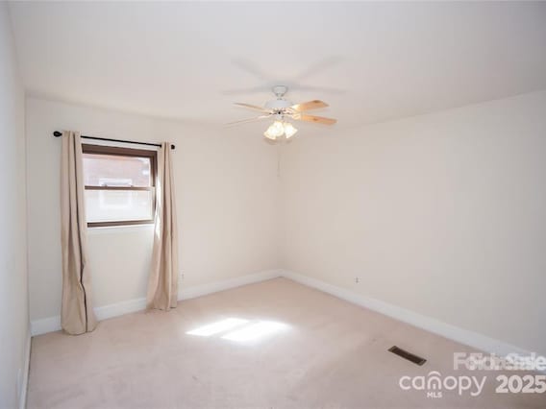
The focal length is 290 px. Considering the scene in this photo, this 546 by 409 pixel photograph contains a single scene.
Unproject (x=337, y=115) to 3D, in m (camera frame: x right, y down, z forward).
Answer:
(0.78, -1.07, 3.50)

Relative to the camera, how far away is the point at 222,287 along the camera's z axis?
449 centimetres

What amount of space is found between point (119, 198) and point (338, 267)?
3195 millimetres

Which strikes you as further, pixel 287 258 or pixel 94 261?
pixel 287 258

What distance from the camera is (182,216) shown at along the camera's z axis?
404 cm

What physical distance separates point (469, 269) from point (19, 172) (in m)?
4.23

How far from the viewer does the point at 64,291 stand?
3045 mm

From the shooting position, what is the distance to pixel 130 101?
2.97 meters

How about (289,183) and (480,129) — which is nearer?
(480,129)

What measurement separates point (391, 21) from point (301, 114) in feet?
3.56

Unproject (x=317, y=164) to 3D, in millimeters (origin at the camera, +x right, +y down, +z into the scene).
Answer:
(706, -634, 4603)

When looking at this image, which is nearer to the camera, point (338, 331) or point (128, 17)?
point (128, 17)

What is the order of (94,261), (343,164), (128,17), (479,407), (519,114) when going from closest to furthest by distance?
(128,17), (479,407), (519,114), (94,261), (343,164)

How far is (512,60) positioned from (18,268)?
149 inches

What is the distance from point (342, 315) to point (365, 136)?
2370 mm

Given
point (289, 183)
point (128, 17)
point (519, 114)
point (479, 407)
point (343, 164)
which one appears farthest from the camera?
point (289, 183)

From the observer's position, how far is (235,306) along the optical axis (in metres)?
3.89

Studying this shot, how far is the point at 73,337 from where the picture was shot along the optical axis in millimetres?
2973

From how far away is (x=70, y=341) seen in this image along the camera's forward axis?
2.90m

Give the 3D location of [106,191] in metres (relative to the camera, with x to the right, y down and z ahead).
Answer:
(-2.06, -0.16, 3.46)

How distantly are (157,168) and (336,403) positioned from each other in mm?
3219

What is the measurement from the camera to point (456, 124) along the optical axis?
124 inches

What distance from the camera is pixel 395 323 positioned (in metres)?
3.53
